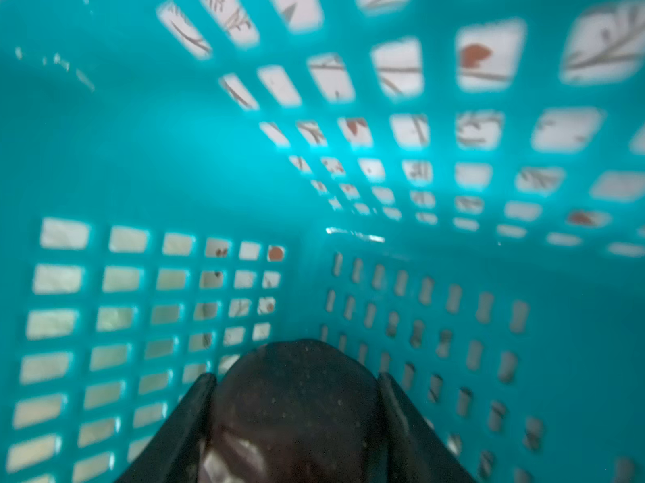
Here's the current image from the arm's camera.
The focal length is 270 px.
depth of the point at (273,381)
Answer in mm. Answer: The depth is 87 mm.
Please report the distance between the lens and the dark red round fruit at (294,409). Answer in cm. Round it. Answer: I'd say 8 cm.
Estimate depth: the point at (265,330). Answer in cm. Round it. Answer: Close to 12 cm.
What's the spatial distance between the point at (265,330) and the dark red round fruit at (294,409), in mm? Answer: Somewhere around 45 mm.
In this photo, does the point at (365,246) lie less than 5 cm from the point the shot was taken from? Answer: no
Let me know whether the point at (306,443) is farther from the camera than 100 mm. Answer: no
